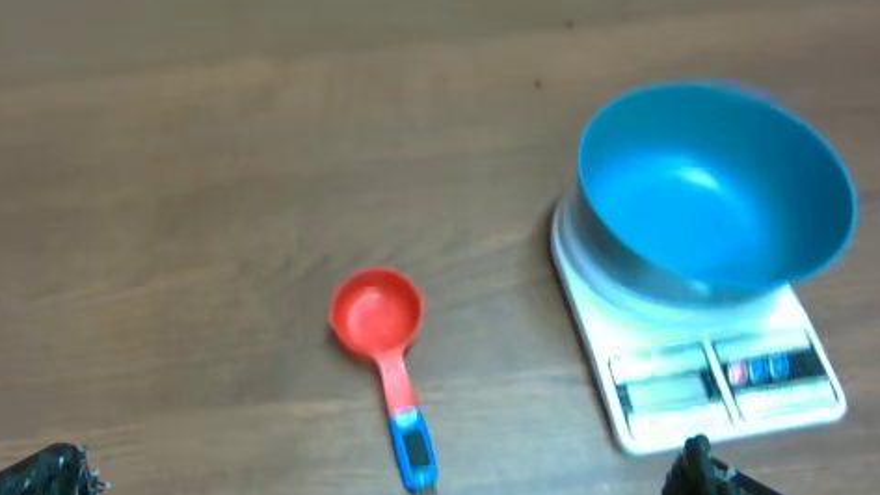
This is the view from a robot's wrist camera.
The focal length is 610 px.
Starting from the middle of the photo, should the arm slide right or left to touch the white scale at pixel x=715, y=373?

right

Suppose a toy car drives from the white scale at pixel x=715, y=373 straight to the photo's right side. Does it have to cross the middle of the photo?

no

